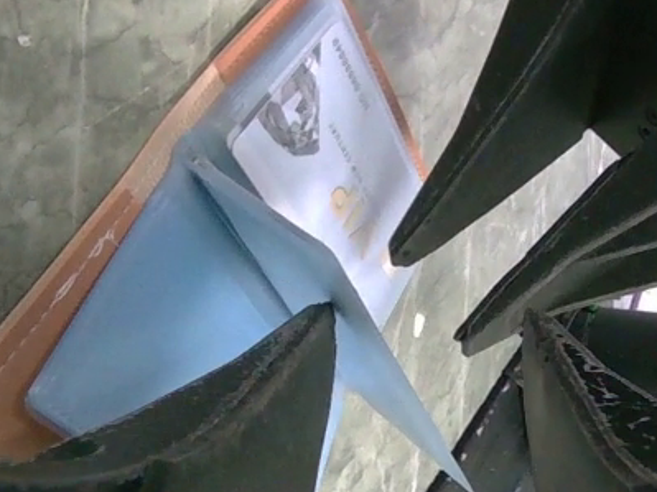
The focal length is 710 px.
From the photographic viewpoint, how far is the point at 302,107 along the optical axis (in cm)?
19.3

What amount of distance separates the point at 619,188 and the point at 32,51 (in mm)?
125

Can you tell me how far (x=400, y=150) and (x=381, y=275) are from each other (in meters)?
0.042

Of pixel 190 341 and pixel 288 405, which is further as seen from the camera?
pixel 190 341

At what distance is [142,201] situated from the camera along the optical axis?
0.560 ft

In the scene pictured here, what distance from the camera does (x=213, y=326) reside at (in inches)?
7.57

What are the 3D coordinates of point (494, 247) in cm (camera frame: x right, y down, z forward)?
(8.5, 0.1, 35.4)

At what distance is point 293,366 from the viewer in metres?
0.112

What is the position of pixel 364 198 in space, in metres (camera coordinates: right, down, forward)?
(0.012, -0.015, 0.221)

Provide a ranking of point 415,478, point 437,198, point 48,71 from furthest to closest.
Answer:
point 415,478, point 437,198, point 48,71

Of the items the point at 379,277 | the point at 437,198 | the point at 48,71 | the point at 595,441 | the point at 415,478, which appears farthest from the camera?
the point at 415,478

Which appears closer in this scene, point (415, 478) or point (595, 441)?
point (595, 441)

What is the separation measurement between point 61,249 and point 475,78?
0.220m

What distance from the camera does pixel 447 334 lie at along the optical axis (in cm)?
31.1

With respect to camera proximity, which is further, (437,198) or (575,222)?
(437,198)

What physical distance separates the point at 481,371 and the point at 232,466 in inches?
11.01

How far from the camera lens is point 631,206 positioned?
15.2cm

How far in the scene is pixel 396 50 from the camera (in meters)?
0.262

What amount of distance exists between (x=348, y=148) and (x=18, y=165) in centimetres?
9.1

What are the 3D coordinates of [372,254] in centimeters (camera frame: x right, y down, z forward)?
(1.5, 0.3, 22.7)

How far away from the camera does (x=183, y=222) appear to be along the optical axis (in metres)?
0.180

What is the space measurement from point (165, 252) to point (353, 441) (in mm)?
111

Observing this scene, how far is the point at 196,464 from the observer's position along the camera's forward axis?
7.4 cm
